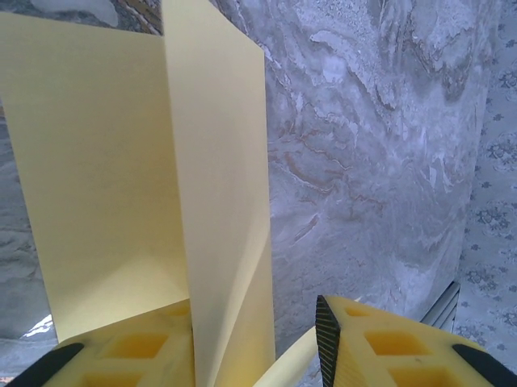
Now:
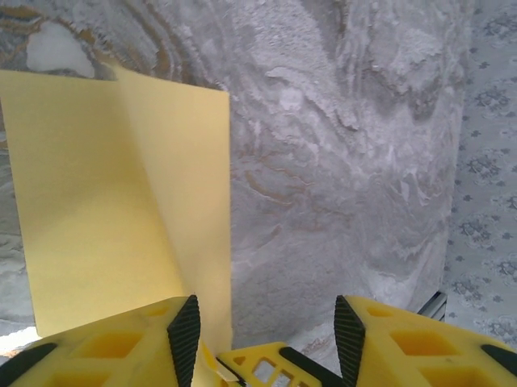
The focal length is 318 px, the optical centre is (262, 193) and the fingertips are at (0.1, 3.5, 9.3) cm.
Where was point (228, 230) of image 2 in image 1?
[266, 220]
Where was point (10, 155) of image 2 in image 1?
[8, 125]
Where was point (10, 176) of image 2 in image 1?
[12, 153]
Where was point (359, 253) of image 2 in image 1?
[388, 244]
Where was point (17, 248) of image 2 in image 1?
[24, 248]
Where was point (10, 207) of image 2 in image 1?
[14, 195]
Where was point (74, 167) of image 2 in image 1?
[92, 143]
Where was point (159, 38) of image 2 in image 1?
out of view
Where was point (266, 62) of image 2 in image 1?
[311, 23]
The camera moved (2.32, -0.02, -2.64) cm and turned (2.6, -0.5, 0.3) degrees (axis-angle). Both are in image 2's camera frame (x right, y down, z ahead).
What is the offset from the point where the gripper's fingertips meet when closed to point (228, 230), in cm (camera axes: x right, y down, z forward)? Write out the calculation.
Same point in image 1: (266, 220)
Lens distortion: small
With the camera's turn undone = (266, 220) rotated by (-2.6, 0.5, -0.3) degrees = (269, 235)
Disparity in x = 269 - 228 = 41 px
Pixels from centre = 269 - 262 = 7 px
Depth = (focal length * move right - pixels from centre * move ahead) / disparity = (318 * 2.32 - 7 * (-2.64)) / 41 = (737.76 - (-18.48)) / 41 = 756.24 / 41 = 18.4 cm
Right of the camera = (x - centre x) * depth / focal length = (228 - 262) * 18.4 / 318 = -2.0 cm
Down from the camera = (y - centre y) * depth / focal length = (230 - 193) * 18.4 / 318 = 2.1 cm
Offset = (right, down, depth) - fingertips = (-2.0, 2.1, 18.4) - (0.1, 3.5, 9.3) = (-2.1, -1.4, 9.1) cm
Between the fingers? no
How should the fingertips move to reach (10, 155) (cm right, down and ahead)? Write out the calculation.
Same point in image 1: (8, 125)
Lens distortion: small
With the camera's turn undone = (8, 125) rotated by (-2.6, 0.5, -0.3) degrees = (14, 142)
Disparity in y = 142 - 155 = -13 px
Pixels from centre = 142 - 193 = -51 px
Depth = (focal length * move down - pixels from centre * move ahead) / disparity = (318 * (-0.02) - (-51) * (-2.64)) / (-13) = (-6.36 - 134.64) / (-13) = -141 / (-13) = 10.8 cm
Right of the camera = (x - centre x) * depth / focal length = (10 - 262) * 10.8 / 318 = -8.6 cm
Down from the camera = (y - centre y) * depth / focal length = (155 - 193) * 10.8 / 318 = -1.3 cm
Offset = (right, down, depth) - fingertips = (-8.6, -1.3, 10.8) - (0.1, 3.5, 9.3) = (-8.7, -4.8, 1.5) cm
Between the fingers? no
